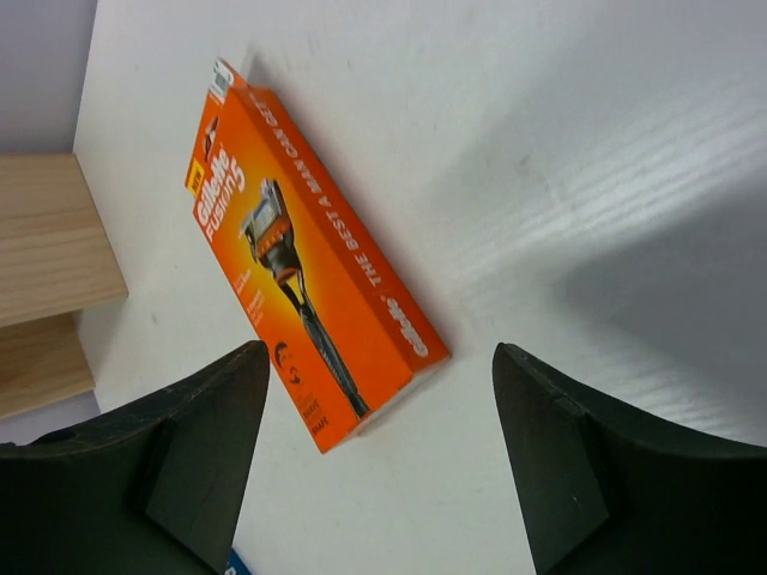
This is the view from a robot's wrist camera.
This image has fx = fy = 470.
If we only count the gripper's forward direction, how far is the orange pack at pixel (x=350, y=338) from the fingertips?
3.6 cm forward.

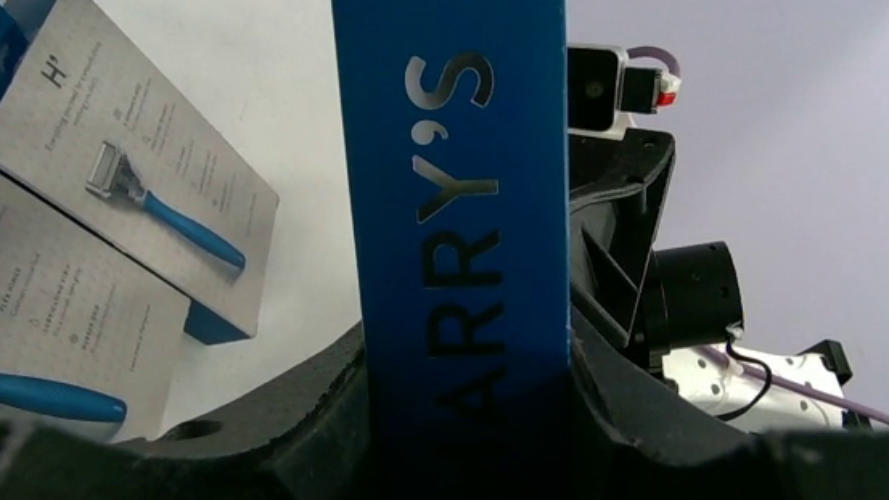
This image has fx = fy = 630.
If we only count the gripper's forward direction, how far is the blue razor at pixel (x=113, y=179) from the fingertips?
12.9 cm forward.

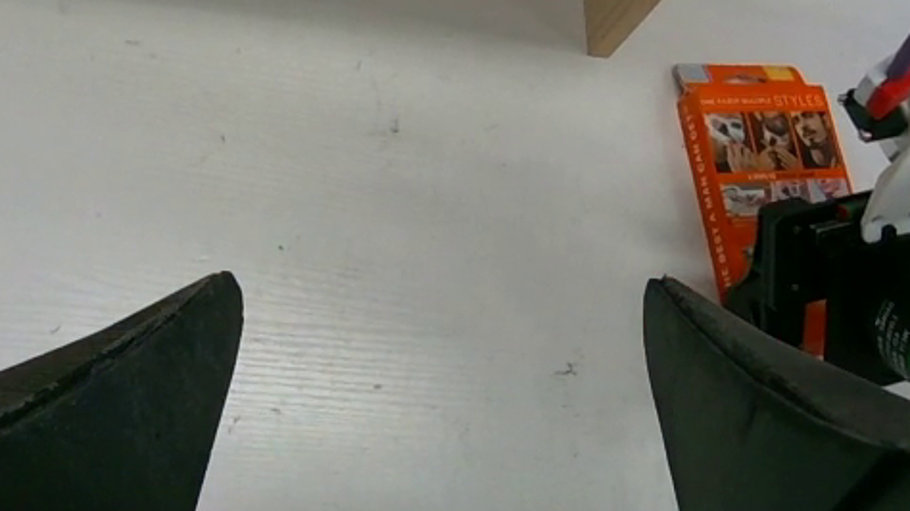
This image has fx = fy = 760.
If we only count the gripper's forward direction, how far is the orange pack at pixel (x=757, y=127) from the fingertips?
25.8 cm forward.

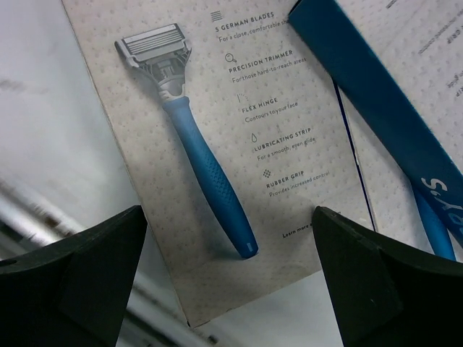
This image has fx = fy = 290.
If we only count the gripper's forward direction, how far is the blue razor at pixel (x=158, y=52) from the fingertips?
3.7 cm forward.

